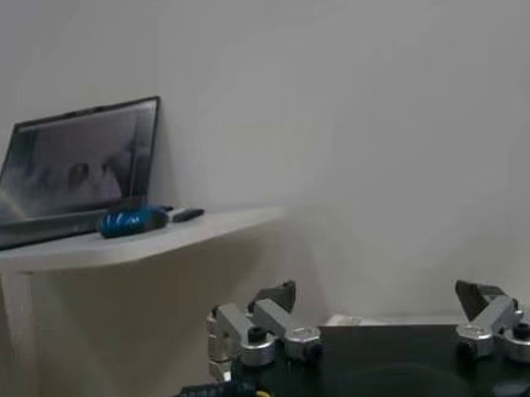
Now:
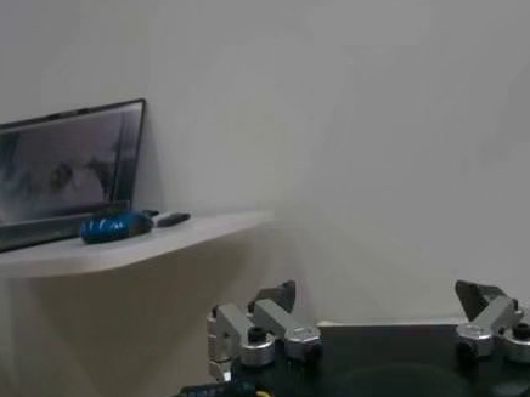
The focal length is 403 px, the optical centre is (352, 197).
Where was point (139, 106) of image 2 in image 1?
[153, 103]
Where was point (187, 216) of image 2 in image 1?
[201, 212]
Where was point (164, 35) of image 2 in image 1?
[178, 33]
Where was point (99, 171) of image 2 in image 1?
[115, 168]
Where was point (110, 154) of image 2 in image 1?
[125, 152]
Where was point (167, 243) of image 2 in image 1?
[181, 237]
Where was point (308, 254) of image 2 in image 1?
[320, 249]
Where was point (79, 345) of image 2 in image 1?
[97, 338]
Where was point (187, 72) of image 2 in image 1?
[200, 69]
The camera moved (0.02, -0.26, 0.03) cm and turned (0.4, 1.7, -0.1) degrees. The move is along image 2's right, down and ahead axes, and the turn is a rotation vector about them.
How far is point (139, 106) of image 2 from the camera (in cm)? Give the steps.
Match in image 1: (153, 103)
Lens distortion: small
Corrected for the turn = (153, 103) rotated by (-0.4, -1.7, 0.1) degrees = (138, 104)
Disparity in y = 104 - 106 = -2 px, too small to triangulate
Depth by eye ≈ 72.1 cm
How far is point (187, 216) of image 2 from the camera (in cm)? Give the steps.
Match in image 1: (201, 212)
Lens distortion: small
Corrected for the turn = (201, 212) rotated by (-0.4, -1.7, 0.1) degrees = (187, 215)
Disparity in y = 215 - 216 = -1 px, too small to triangulate
Depth by eye ≈ 57.1 cm
